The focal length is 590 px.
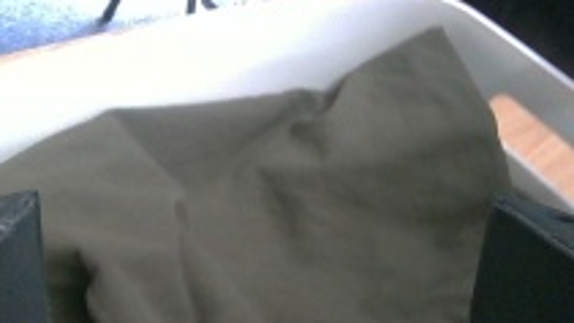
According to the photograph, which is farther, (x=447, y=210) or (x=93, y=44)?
(x=447, y=210)

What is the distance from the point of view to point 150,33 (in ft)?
0.703

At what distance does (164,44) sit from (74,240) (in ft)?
0.300

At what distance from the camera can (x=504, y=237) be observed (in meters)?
0.097

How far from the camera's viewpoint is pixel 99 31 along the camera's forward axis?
1.340m

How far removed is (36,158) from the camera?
0.188 metres

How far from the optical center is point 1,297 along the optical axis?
0.075 m

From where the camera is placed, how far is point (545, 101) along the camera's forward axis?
0.284 meters

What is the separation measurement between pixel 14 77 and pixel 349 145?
0.140 m

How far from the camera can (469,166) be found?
0.272 m

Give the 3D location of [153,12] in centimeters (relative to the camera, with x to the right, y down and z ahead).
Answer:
(-33.2, -36.7, 145.8)

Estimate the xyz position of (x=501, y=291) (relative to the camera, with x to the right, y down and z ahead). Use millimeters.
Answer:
(34, 21, 98)

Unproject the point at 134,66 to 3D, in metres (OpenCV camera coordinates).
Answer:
(-0.057, -0.035, 0.216)

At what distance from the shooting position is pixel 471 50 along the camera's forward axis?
0.302 meters

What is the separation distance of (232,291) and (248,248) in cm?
4.9

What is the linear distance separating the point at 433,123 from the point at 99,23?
1238 millimetres

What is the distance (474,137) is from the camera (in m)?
0.271

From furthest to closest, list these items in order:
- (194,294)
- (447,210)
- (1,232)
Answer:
1. (447,210)
2. (194,294)
3. (1,232)

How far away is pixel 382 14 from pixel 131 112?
14.1 centimetres

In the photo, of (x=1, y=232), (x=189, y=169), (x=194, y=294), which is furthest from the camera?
(x=189, y=169)

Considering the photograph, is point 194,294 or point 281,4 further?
point 281,4

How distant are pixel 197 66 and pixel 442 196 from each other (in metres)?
0.122
